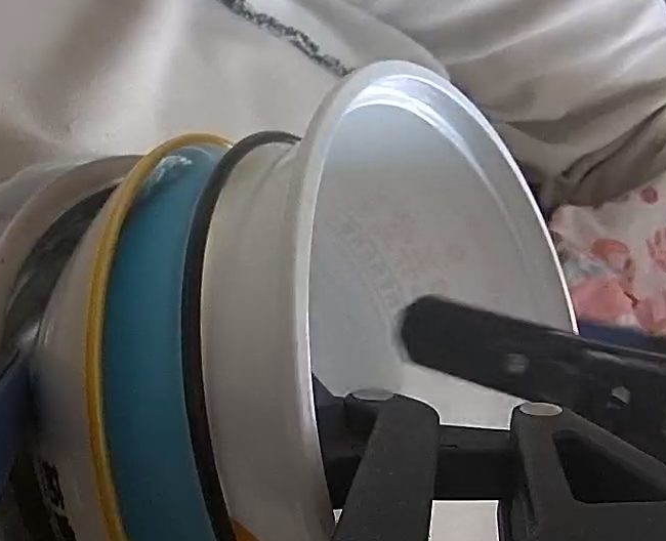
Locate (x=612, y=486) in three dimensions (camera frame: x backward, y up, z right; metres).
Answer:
(-0.089, -0.027, 0.036)

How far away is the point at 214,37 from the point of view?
0.427 m

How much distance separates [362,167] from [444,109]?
2.5 cm

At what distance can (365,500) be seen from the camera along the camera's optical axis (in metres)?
0.082

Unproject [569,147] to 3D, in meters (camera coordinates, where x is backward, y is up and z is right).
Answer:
(-0.888, 0.138, 0.289)

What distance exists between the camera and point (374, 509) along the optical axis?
0.080 meters

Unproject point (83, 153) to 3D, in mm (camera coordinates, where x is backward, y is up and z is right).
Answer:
(-292, 47, -99)

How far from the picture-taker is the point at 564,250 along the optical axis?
0.770 m

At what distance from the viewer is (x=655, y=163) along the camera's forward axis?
36.10 inches

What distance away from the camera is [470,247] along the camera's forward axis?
0.203 m

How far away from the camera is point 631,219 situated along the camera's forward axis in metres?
0.844

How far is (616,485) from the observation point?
3.48 inches

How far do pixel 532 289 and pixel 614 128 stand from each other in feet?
2.547

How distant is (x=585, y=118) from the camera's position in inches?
34.90
